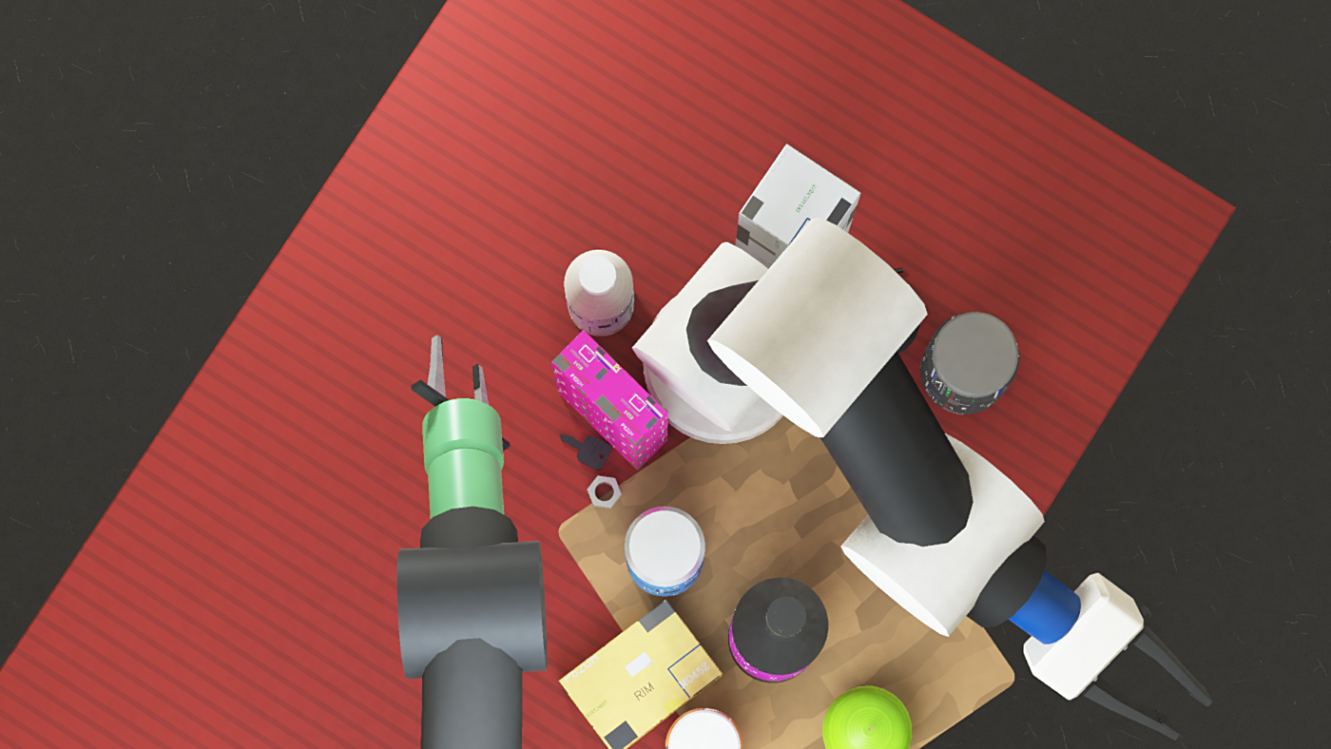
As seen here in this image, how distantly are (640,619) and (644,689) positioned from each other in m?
0.059

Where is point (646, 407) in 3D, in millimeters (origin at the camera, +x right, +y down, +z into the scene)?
(-16, 26, 2474)

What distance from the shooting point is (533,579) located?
230.3 centimetres

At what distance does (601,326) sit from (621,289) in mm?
68

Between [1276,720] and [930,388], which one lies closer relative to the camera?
[930,388]

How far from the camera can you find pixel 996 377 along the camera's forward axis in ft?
8.408

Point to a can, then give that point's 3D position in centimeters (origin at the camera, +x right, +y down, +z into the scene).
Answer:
[665, 550], at (0.0, 14.4, 252.5)

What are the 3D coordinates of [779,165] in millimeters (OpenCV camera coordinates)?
(92, -169, 2497)

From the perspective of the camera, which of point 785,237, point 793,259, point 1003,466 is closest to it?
point 793,259

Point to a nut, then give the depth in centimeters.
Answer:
[609, 482], 264.1 centimeters

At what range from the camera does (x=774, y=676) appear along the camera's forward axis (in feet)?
8.206

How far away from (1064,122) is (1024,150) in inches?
1.71

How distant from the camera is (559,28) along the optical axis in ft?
8.897

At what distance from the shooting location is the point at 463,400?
243.6cm

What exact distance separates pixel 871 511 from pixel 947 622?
0.105 meters

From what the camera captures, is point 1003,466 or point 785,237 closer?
point 785,237

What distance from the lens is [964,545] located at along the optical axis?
2.277 m

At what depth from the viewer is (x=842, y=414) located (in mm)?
2163

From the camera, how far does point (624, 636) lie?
101.99 inches
